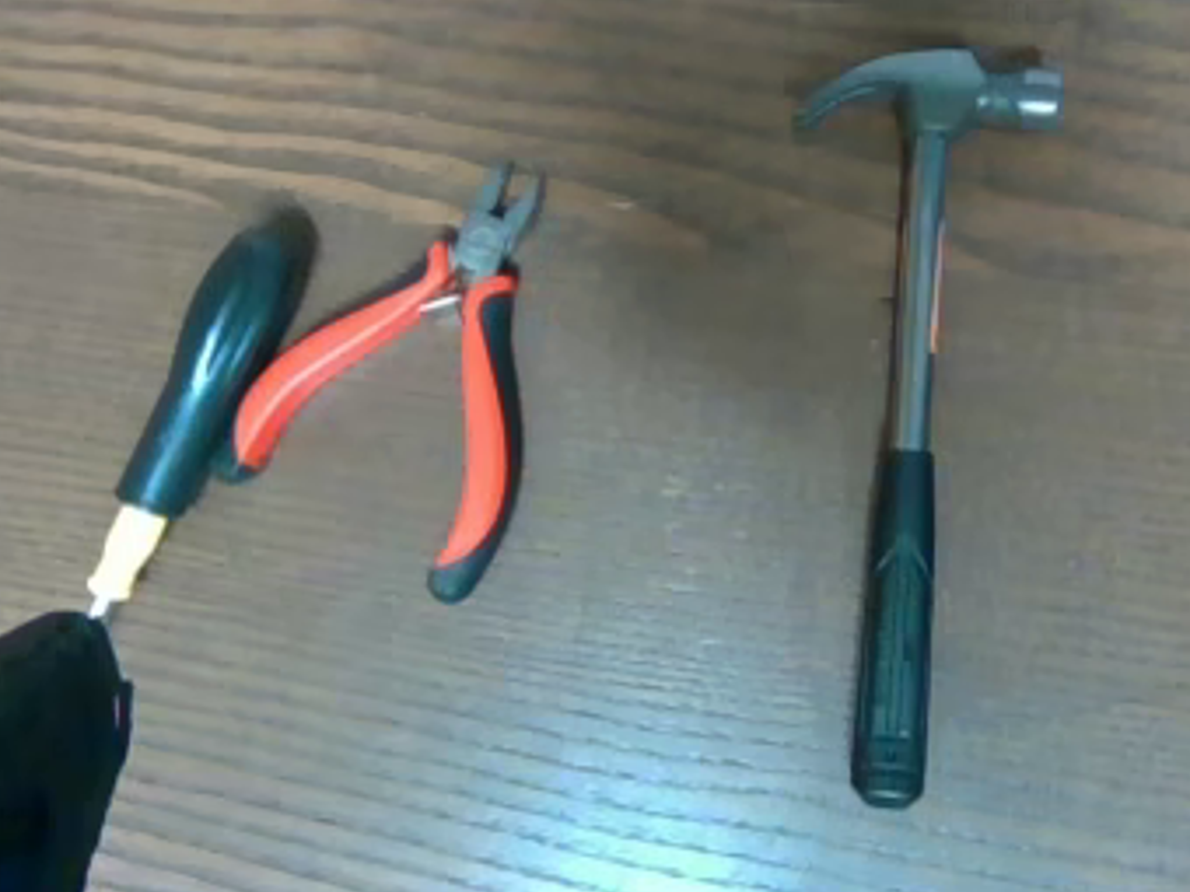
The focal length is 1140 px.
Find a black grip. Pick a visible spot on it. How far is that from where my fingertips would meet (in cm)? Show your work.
Where the fingertips would meet: at (668, 687), depth ≈ 9.5 cm
Black grip: at (901, 543), depth ≈ 27.1 cm
Ahead = object depth - fingertip depth = 27.1 - 9.5 = 17.6 cm
Right of the fingertips ≈ 5.4 cm
Down from the fingertips ≈ 2.8 cm
Distance = √(ahead² + right² + down²) = √(17.6² + 5.4² + 2.8²) = 18.6 cm
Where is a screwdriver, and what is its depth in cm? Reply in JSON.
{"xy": [257, 278], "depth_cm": 28.9}
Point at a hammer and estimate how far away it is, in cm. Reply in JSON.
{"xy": [957, 96], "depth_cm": 28.9}
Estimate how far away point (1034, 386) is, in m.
0.285
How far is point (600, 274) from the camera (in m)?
0.300
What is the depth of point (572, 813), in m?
0.274
